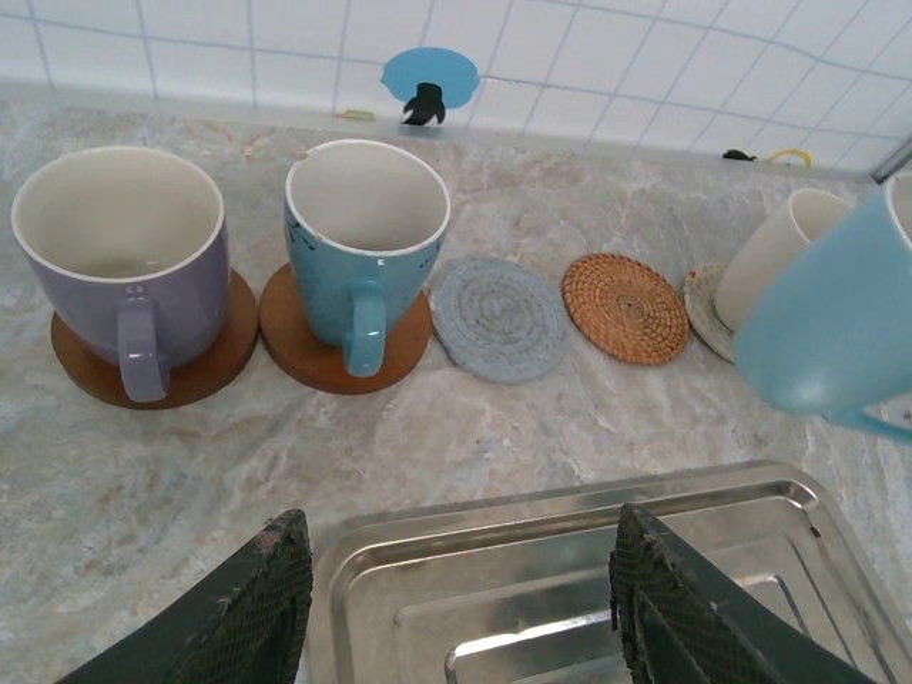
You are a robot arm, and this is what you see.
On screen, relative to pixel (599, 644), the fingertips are higher.
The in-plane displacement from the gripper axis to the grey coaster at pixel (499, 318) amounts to 29 millimetres right and 93 millimetres down.
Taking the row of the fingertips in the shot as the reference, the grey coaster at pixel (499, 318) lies above it.
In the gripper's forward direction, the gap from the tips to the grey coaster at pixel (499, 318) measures 291 millimetres.
